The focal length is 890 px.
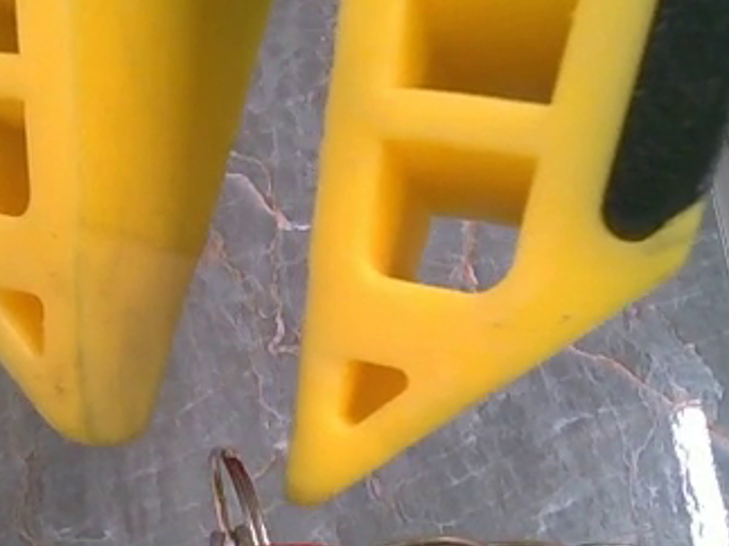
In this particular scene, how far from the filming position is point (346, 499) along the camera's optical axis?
0.261 metres

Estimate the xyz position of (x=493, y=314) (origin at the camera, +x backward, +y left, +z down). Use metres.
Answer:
(-0.067, -0.009, 0.003)

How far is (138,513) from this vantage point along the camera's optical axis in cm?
25.9

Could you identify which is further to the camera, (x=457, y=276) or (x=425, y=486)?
(x=457, y=276)

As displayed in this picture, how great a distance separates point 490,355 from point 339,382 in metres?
0.012

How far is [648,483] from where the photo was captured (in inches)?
10.43

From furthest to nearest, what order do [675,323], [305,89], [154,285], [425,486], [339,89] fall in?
1. [305,89]
2. [675,323]
3. [425,486]
4. [154,285]
5. [339,89]

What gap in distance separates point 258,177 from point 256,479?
114 millimetres

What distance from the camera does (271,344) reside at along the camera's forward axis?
0.949 ft

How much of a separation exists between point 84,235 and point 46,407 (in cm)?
1.7

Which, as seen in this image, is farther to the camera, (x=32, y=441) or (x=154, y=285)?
(x=32, y=441)

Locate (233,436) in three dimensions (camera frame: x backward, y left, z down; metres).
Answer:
(-0.272, 0.041, 0.051)

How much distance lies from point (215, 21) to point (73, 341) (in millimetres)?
42

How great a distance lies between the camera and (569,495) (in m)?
0.263

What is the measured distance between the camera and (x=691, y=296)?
297mm

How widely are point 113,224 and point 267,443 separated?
20.1 centimetres

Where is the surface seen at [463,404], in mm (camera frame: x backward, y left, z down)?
(-71, -8, 10)

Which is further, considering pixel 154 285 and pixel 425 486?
pixel 425 486

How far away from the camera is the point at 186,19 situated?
3.55 inches

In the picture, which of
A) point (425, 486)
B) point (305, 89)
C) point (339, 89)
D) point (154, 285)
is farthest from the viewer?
point (305, 89)

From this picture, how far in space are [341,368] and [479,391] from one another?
11mm

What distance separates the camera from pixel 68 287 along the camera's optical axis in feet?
0.242

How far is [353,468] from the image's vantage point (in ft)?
0.242
